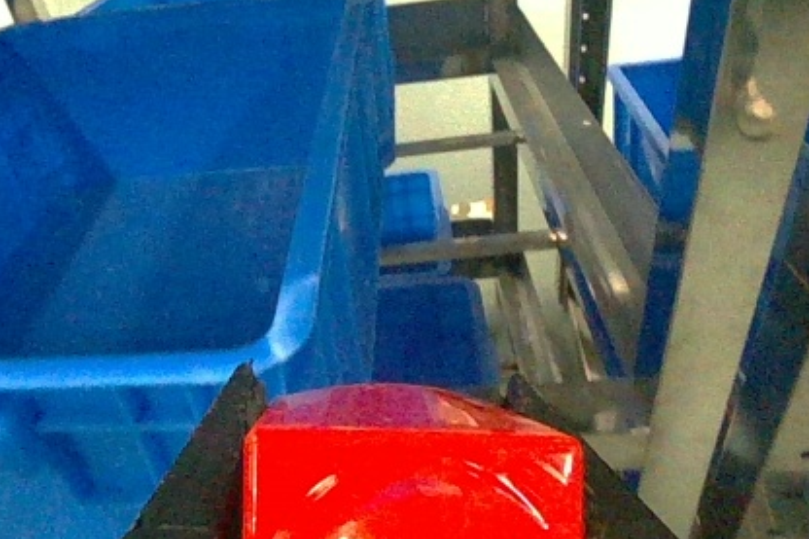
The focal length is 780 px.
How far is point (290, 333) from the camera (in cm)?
27.9
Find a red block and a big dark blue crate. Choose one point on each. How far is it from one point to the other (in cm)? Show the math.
Red block: at (413, 530), depth ~ 6.5 cm
Big dark blue crate: at (26, 279), depth ~ 63.4 cm
Offset in the image plane ~ 23.8 cm
Depth offset = 63.4 - 6.5 = 56.9 cm
Straight-line distance = sqrt(offset in the image plane**2 + depth offset**2) = sqrt(23.8**2 + 56.9**2) = 61.7 cm
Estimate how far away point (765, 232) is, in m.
0.332
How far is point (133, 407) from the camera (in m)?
0.283
